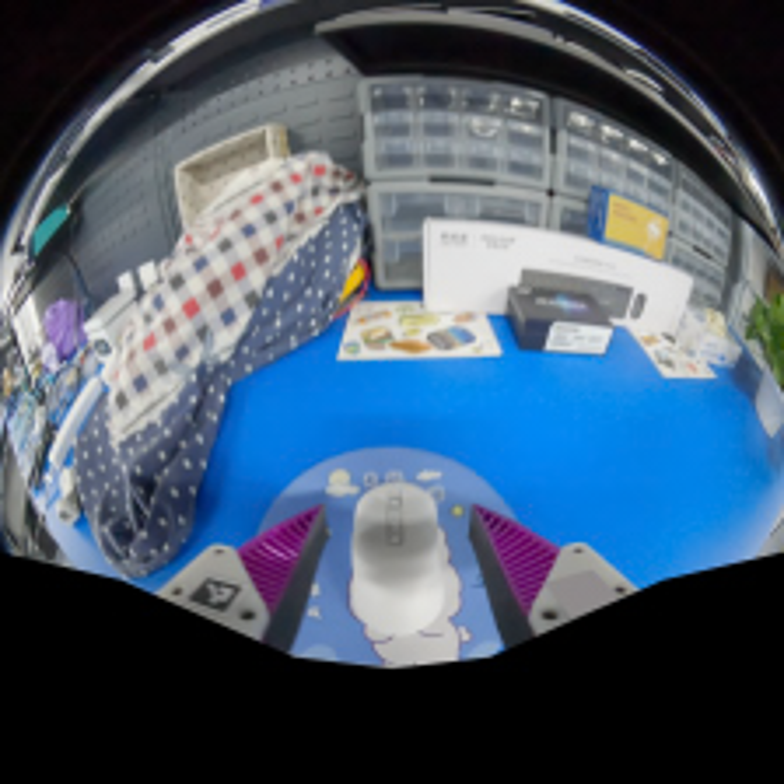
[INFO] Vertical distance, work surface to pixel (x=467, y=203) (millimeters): 161
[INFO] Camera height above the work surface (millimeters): 234
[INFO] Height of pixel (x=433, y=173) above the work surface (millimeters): 209
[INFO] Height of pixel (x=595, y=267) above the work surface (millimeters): 100
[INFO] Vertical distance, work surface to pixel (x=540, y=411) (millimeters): 0
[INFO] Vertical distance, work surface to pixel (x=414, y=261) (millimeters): 60
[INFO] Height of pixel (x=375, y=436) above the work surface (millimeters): 0
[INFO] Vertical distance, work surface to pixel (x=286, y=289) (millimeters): 86
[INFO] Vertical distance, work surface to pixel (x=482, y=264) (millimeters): 82
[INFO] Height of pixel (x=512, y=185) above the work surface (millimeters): 199
